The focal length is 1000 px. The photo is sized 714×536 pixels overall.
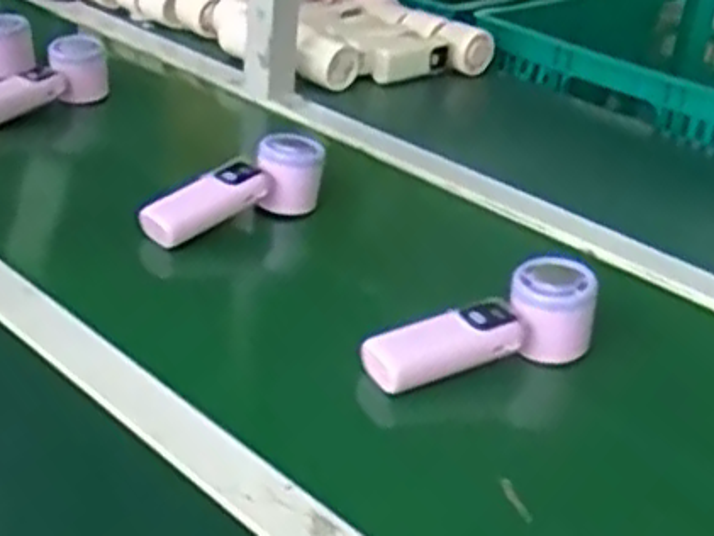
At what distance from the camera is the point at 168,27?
1295 mm

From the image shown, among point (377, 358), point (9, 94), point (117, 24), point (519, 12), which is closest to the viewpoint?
point (377, 358)

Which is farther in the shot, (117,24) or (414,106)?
(117,24)

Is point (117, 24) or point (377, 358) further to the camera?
point (117, 24)

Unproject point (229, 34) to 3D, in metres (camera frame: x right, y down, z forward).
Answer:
(-0.150, -0.276, 1.181)

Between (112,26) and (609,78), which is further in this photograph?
(112,26)

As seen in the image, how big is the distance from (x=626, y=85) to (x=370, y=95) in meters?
0.317

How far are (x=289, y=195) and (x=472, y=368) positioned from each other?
10.20 inches

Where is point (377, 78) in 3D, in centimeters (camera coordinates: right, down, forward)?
(2.4, -22.4, 118.8)

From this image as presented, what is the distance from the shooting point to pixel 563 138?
1.196 m

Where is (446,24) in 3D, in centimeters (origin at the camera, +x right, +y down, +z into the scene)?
(11.2, -30.4, 125.2)

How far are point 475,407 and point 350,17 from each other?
2.463ft

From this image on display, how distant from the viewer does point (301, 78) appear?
112.3 centimetres

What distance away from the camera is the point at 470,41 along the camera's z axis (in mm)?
1226

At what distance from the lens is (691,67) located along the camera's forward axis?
5.880ft

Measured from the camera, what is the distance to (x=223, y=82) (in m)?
1.167

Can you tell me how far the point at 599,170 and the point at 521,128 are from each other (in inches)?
4.24

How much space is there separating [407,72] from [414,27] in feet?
0.303

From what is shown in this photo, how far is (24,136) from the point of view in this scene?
1.036 metres

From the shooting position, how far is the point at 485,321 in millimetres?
668

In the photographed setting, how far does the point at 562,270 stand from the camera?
2.293 ft

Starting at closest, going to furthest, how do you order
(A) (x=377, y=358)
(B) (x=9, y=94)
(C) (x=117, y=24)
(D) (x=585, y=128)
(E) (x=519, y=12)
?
(A) (x=377, y=358)
(B) (x=9, y=94)
(D) (x=585, y=128)
(C) (x=117, y=24)
(E) (x=519, y=12)

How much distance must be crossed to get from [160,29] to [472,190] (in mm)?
579
